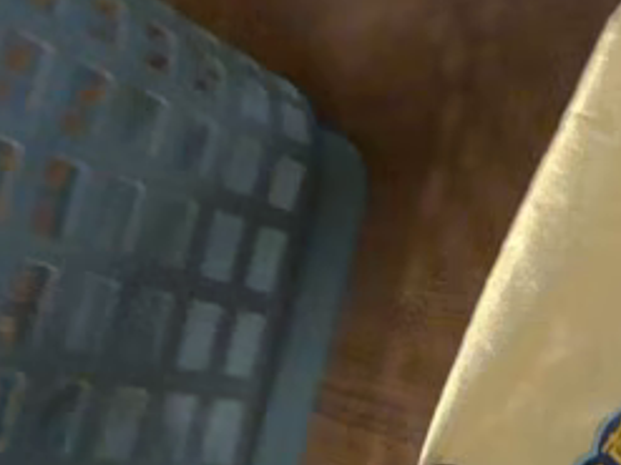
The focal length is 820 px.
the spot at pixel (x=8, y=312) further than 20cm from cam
Yes.
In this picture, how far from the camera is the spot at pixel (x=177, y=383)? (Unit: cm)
32.7cm.
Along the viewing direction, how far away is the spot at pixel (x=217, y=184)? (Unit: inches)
13.2in.
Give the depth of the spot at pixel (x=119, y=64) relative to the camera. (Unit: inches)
12.0in.
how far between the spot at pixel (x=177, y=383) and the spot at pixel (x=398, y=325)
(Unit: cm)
9.6cm.
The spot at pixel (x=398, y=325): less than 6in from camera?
No.
